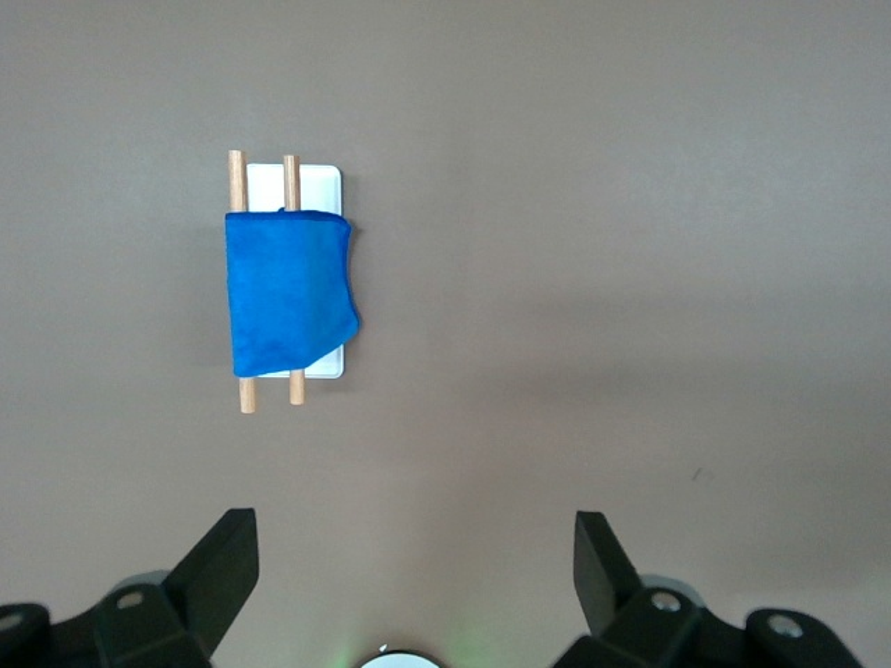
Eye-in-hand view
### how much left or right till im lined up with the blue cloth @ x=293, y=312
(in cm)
Left 14.1 cm

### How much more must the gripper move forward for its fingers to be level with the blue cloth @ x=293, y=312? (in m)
0.359 m

